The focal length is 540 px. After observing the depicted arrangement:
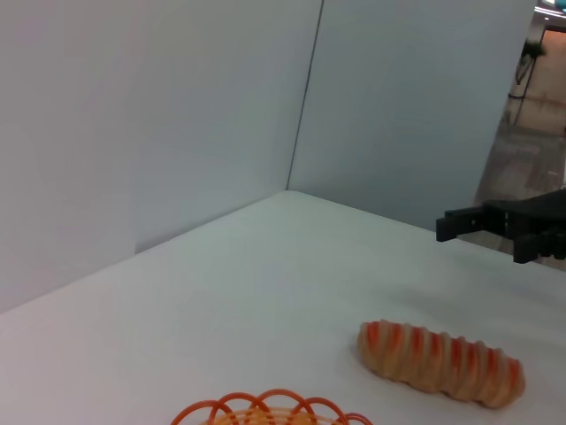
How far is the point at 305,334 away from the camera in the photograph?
502 millimetres

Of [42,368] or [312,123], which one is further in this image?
[312,123]

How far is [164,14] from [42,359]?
32.7cm

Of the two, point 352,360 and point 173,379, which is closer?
point 173,379

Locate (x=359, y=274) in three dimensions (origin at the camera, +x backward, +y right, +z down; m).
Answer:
(-0.643, 0.098, 0.071)

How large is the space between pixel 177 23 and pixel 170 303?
276 millimetres

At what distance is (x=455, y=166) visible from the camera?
86.2 centimetres

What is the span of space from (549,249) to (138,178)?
394mm

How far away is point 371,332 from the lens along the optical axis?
0.465m

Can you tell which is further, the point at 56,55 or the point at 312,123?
the point at 312,123

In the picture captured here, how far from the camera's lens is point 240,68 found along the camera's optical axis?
667 millimetres

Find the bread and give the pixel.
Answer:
[439, 361]

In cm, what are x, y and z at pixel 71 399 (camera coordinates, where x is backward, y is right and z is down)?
(-37.7, -14.3, 12.8)

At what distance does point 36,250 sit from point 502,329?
46.5 cm

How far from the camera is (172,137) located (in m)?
0.591

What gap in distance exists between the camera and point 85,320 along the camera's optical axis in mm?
469

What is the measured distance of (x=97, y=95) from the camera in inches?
18.80

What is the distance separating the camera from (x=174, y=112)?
57.9 centimetres
